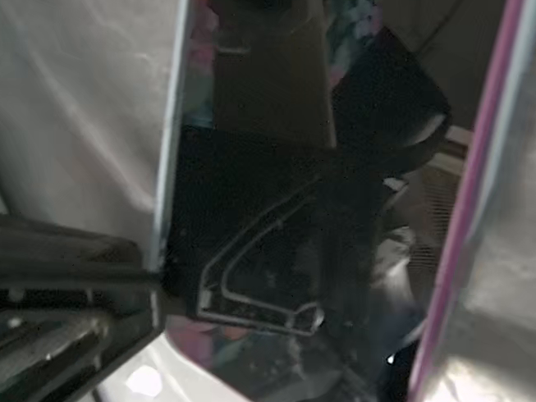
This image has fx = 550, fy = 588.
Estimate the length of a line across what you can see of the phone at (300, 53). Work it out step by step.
Physical span ≈ 7.3 cm
Edge pixels: (178, 30), (514, 94)
Apparent span = sqrt((514 - 178)^2 + (94 - 30)^2) = 342 px
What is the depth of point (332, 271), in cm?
12.0
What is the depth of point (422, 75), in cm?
10.9
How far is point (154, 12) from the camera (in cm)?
14.0
